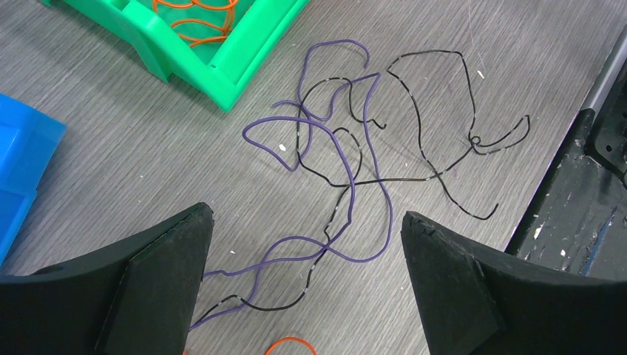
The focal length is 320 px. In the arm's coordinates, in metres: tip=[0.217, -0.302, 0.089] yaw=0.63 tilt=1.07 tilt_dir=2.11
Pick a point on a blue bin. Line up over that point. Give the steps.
Blue bin: at (31, 132)
Where the gripper would land: (289, 225)
Gap right in the image ≈ -0.137 m
Gap up in the image ≈ 0.042 m
Image right, in the arm's axes = (cos(yaw), sin(yaw)) = (cos(0.63), sin(0.63)) = (0.808, 0.589)
Image up, in the arm's axes = (-sin(yaw), cos(yaw)) = (-0.589, 0.808)
Move = gap right × image right + gap up × image up = -0.137 × (0.808, 0.589) + 0.042 × (-0.589, 0.808) = (-0.135, -0.047) m
New position = tip + move = (0.217, -0.302) + (-0.135, -0.047) = (0.082, -0.349) m
Distance to move = √((-0.135)² + (-0.047)²) = 0.143 m
Lined up already (within 0.02 m)? 0.143 ≥ 0.02, so no
